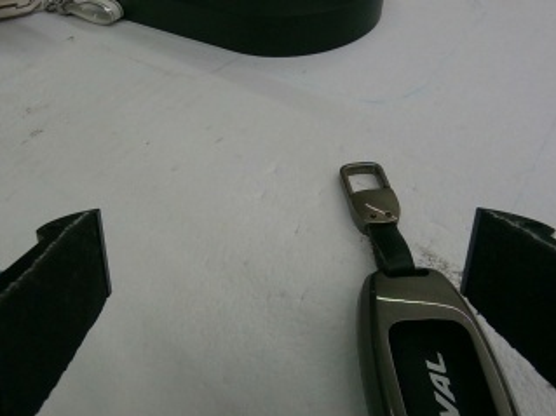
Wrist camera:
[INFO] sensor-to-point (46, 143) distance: 22.9 cm
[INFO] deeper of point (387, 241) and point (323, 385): Point (387, 241)
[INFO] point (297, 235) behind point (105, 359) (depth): 3.5 cm
